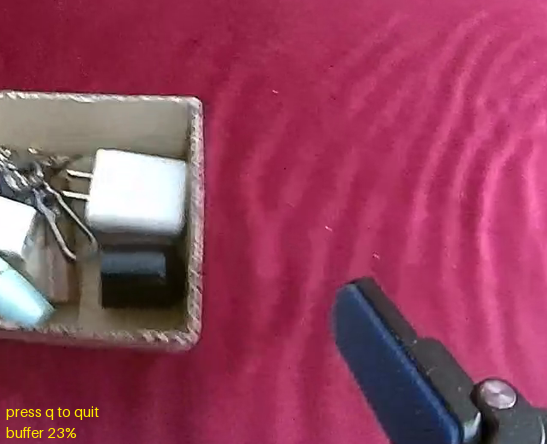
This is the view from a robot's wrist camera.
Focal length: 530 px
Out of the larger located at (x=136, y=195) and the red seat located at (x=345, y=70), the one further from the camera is the red seat.
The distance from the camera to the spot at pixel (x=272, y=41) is 0.349 metres.
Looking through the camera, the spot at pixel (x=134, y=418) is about 0.260 metres away.
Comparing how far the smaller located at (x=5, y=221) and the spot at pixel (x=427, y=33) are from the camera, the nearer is the smaller located at (x=5, y=221).
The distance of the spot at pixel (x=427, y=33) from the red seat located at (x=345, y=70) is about 0.085 metres.
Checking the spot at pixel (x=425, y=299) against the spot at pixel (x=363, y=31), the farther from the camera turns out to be the spot at pixel (x=363, y=31).
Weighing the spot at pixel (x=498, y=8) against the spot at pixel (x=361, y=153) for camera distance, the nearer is the spot at pixel (x=361, y=153).
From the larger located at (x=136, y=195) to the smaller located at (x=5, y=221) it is 0.072 metres.
